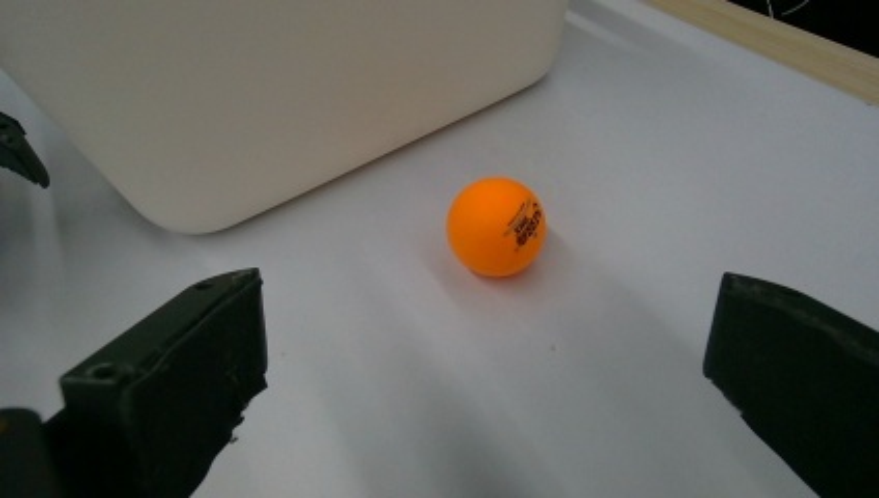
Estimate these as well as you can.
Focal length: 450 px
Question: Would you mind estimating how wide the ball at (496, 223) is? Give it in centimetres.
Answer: About 3.9 centimetres.

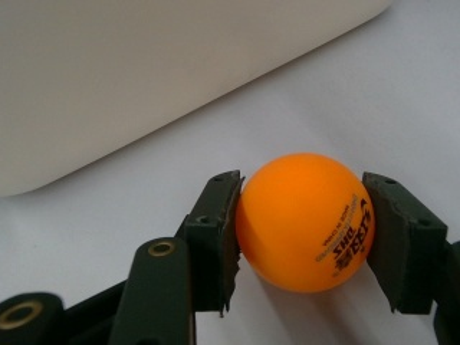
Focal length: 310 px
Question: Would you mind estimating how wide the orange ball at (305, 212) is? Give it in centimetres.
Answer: About 3.3 centimetres.

